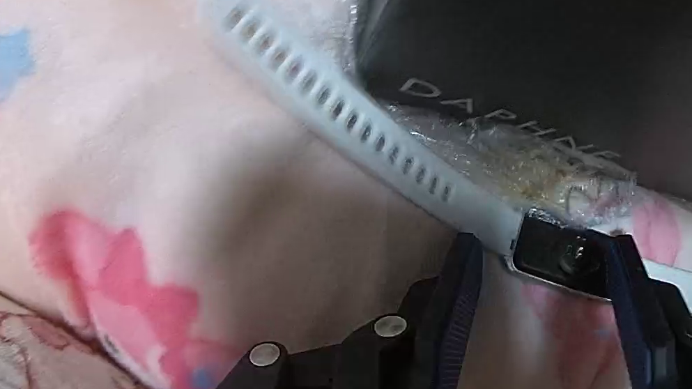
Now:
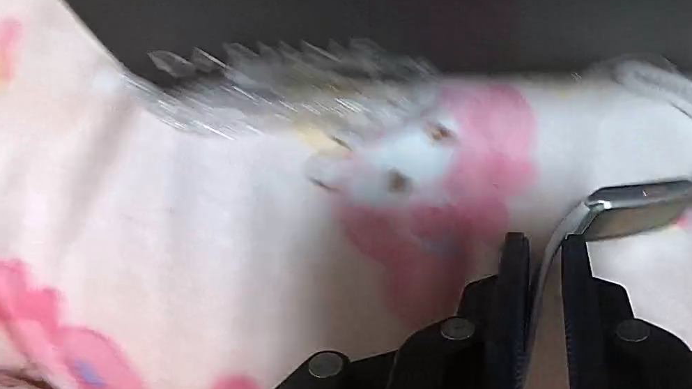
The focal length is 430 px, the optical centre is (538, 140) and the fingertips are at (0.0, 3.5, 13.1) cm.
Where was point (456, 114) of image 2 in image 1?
[631, 216]
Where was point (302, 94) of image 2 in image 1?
[524, 163]
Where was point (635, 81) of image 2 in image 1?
out of view
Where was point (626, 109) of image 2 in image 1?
out of view
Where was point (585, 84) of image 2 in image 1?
out of view
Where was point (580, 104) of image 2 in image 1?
out of view
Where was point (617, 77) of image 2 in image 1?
out of view
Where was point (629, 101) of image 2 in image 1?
out of view
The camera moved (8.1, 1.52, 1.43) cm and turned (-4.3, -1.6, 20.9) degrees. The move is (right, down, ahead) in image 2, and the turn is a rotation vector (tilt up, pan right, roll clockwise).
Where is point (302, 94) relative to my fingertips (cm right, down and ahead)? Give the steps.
Same point in image 1: (524, 163)
Lens distortion: too large to triangulate
Depth ≈ 11.9 cm
Right of the camera ≈ -7.4 cm
Down from the camera ≈ -1.4 cm
Offset = (right, down, depth) - fingertips = (-7.4, -1.4, 11.9) - (0.0, 3.5, 13.1) = (-7.4, -4.9, -1.2) cm
Is that point where the fingertips would close? no
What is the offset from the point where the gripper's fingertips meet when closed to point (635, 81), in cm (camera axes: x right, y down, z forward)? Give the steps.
Same point in image 1: out of view, so can't triangulate
Depth ≈ 17.7 cm
Right of the camera = (x - centre x) · depth / focal length = (635 - 538) · 17.7 / 430 = 4.0 cm
Down from the camera = (y - centre y) · depth / focal length = (81 - 140) · 17.7 / 430 = -2.4 cm
Offset = (right, down, depth) - fingertips = (4.0, -2.4, 17.7) - (0.0, 3.5, 13.1) = (4.0, -5.9, 4.6) cm
Is that point where the fingertips would close? no
